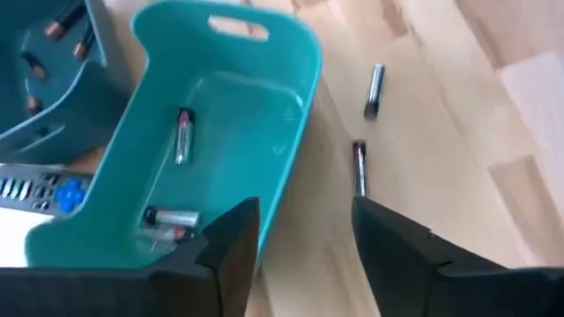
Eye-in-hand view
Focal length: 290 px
To spot the darker teal bin seen at (83, 95) near the beginning of an edge-to-edge sweep of the photo, should the sweep begin at the right or left edge?
Left.
Seen through the front of a slide of this image, which side holds the darker teal bin seen at (83, 95), right or left?
Left.
